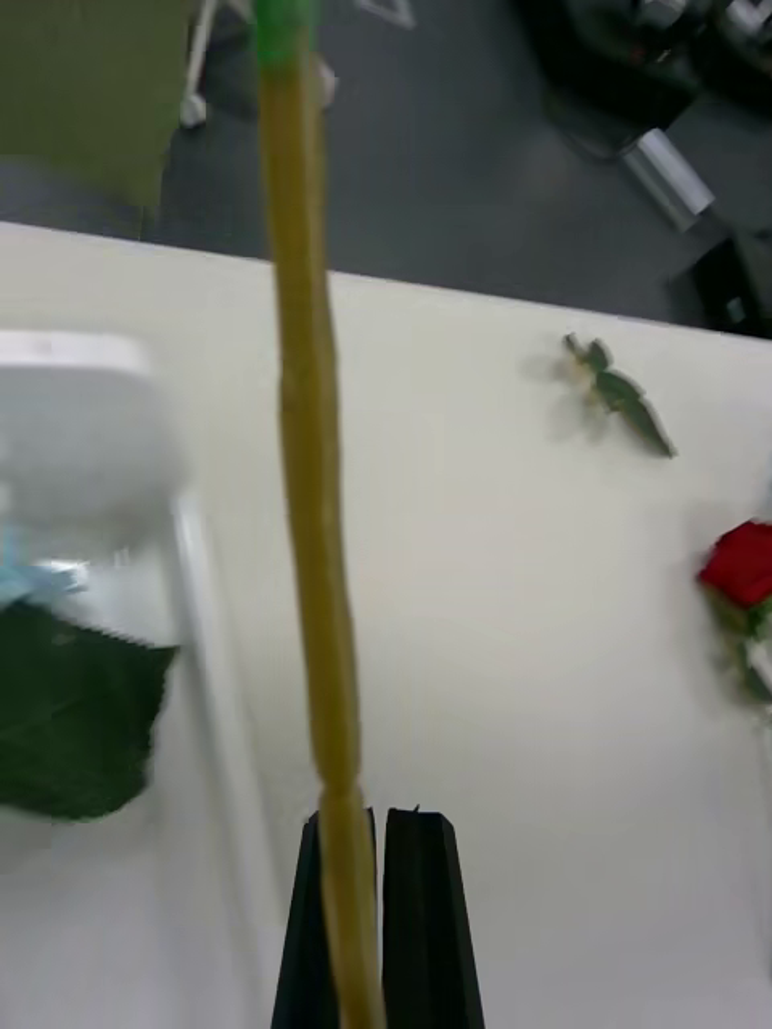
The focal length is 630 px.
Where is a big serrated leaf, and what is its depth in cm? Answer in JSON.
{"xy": [73, 724], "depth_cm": 23.6}
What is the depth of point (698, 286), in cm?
231.2
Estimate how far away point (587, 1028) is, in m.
0.34
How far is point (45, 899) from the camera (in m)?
0.24
